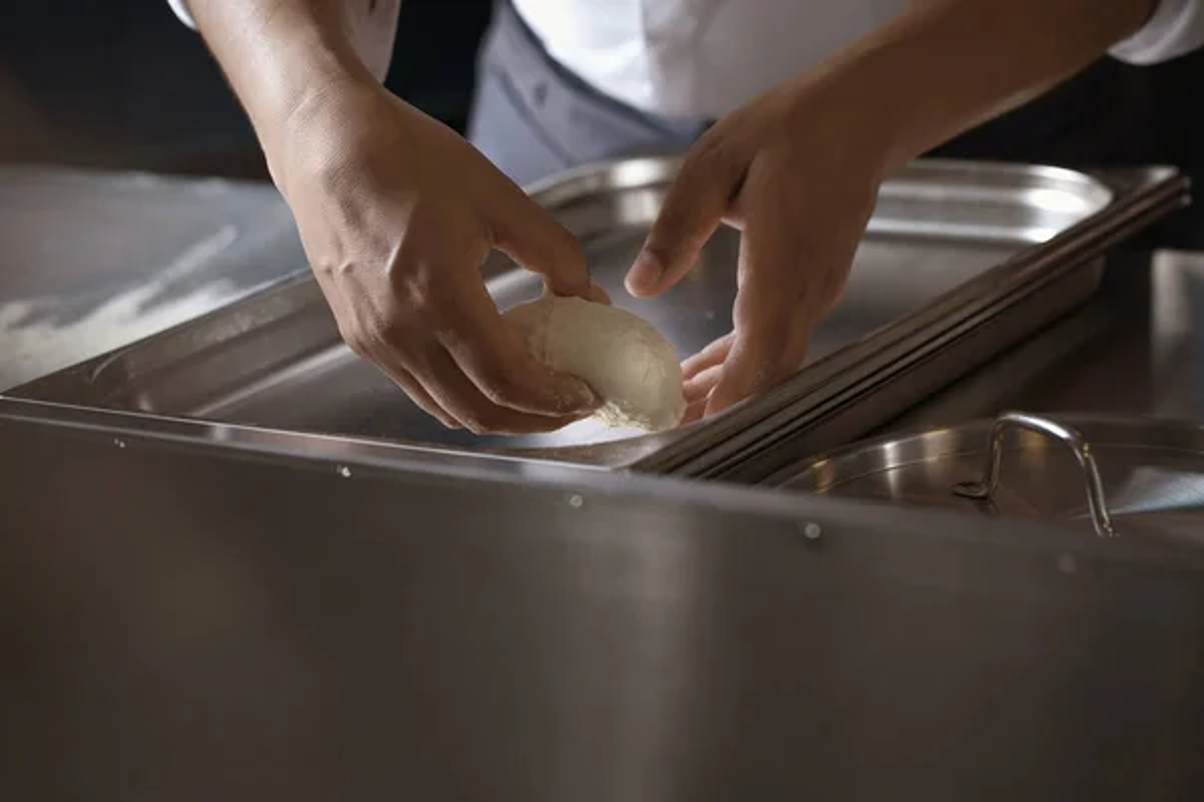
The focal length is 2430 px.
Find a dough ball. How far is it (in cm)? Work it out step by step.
Location: (609, 359)
Endpoints: (524, 303), (685, 412)
Span in pixels = sqrt((685 - 524)**2 + (412 - 303)**2) = 194 px
Real span ~ 9.0 cm
Depth = focal length * real span / span in pixels = 2430 * 9.0 / 194 = 112.7 cm
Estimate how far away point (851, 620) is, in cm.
88.7
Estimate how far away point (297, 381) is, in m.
1.310
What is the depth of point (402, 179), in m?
1.090
